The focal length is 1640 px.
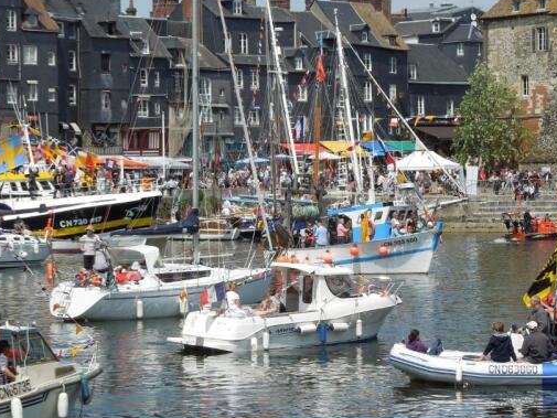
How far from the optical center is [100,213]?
242ft

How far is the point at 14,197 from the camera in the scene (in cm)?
7427

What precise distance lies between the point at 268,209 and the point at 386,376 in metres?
39.0

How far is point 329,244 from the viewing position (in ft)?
197

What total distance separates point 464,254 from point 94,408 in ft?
136

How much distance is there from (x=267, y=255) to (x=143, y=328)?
7826mm

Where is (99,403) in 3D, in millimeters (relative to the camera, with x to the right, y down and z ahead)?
(-3781, 4109, 34759)

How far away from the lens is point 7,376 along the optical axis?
95.8 ft

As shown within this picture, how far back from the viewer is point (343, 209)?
6241 cm

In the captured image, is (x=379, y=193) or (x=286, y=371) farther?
(x=379, y=193)

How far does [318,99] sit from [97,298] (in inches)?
884

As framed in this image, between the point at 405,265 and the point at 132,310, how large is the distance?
1697 cm

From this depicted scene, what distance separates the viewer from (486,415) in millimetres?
33345

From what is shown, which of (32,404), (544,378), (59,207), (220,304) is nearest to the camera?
(32,404)

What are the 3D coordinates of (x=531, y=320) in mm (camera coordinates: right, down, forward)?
(5615, 2477, 36352)

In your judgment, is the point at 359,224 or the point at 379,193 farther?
the point at 379,193

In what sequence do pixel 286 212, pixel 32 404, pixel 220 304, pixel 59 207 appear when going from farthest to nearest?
pixel 59 207 → pixel 286 212 → pixel 220 304 → pixel 32 404

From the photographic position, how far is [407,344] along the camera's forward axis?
36.5m

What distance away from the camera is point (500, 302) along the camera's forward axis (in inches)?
2055

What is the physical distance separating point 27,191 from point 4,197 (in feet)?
3.79

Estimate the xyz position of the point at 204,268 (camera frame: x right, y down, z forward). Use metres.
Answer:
(-2.13, 1.72, 47.29)

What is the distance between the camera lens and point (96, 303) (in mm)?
45811

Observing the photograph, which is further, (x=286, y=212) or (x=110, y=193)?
(x=110, y=193)
